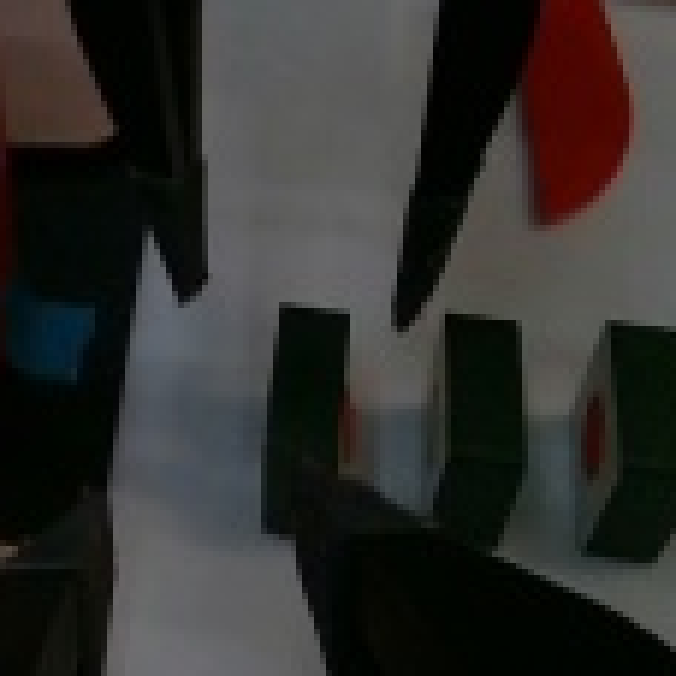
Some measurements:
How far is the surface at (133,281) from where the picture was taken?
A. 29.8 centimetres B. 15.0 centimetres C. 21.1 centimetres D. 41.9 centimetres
A
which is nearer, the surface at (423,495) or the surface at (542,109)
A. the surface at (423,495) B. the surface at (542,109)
A
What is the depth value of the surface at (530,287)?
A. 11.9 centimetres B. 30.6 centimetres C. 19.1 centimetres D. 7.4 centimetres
B
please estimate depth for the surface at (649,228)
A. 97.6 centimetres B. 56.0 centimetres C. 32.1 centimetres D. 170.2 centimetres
C
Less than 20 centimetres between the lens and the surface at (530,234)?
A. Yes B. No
B
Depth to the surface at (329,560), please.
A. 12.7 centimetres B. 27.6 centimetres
A
